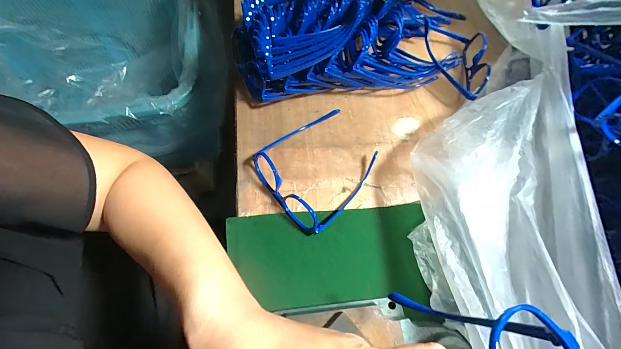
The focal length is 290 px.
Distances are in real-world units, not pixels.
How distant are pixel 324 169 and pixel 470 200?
0.173 metres

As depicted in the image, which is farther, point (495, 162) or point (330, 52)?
point (330, 52)

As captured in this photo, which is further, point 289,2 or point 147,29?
point 147,29

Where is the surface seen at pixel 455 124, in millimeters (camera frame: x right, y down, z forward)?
(167, -58, 332)

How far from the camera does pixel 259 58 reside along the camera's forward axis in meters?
0.372

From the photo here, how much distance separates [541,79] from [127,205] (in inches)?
17.33

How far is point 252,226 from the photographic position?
344 millimetres

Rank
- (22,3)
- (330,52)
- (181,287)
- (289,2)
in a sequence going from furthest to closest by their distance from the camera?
(22,3), (289,2), (330,52), (181,287)

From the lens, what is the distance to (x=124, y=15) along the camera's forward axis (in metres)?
0.790

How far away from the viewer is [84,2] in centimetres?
75.9

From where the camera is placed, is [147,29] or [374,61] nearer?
[374,61]

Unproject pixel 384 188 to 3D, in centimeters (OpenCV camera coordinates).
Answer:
(9.6, 1.8, 37.3)

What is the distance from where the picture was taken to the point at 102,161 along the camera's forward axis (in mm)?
245

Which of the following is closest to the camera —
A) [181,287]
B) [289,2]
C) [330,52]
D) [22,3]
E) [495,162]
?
[181,287]

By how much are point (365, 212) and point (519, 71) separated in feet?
1.005

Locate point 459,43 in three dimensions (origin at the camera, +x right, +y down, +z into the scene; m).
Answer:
(0.231, -0.203, 0.446)

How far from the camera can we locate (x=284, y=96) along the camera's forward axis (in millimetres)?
399

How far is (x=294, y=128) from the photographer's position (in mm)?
396

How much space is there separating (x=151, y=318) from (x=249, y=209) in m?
0.192

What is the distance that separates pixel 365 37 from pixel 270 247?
0.929 feet

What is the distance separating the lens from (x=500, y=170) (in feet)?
0.951

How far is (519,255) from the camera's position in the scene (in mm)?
261

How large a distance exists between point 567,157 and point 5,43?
3.789 feet
